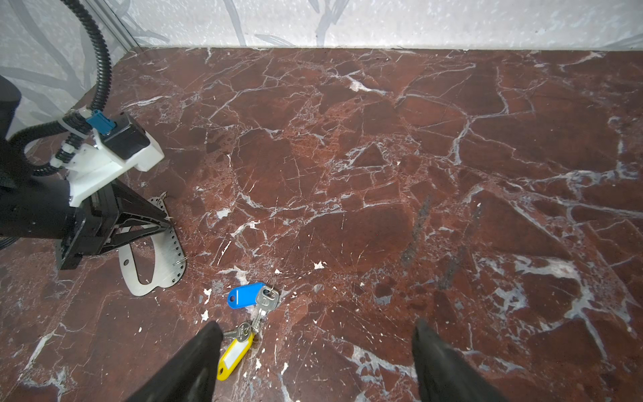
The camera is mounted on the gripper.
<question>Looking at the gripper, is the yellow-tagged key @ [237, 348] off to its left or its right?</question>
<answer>left</answer>
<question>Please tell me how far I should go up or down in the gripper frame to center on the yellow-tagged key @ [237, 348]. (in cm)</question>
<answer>down by 14.4 centimetres</answer>
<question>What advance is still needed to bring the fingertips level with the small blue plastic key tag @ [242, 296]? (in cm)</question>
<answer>approximately 12.7 centimetres</answer>
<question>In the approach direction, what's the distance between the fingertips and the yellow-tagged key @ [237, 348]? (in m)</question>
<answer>approximately 0.085 metres</answer>
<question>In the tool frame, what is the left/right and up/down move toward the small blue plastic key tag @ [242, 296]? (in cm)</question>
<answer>left by 7.9 centimetres / down by 12.1 centimetres</answer>
